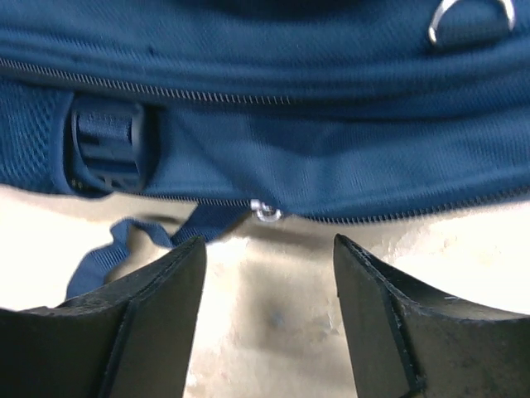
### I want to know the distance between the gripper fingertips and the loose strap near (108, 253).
It measures 102 mm.

